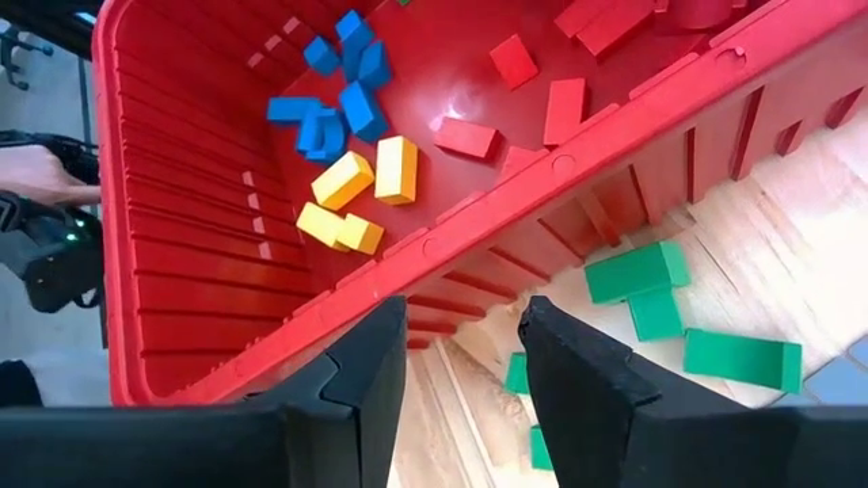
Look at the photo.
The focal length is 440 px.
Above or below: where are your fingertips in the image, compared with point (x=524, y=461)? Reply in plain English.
In the image, the fingertips are above point (x=524, y=461).

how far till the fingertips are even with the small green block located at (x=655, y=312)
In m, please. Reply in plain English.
The small green block located at (x=655, y=312): 0.169 m.

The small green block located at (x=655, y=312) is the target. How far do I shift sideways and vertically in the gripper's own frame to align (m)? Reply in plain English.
Move the gripper 0.143 m to the right and 0.097 m down.

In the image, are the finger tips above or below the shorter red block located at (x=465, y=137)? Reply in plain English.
In the image, the finger tips are below the shorter red block located at (x=465, y=137).

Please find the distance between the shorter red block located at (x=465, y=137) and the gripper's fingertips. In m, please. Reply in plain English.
Distance is 0.334 m.

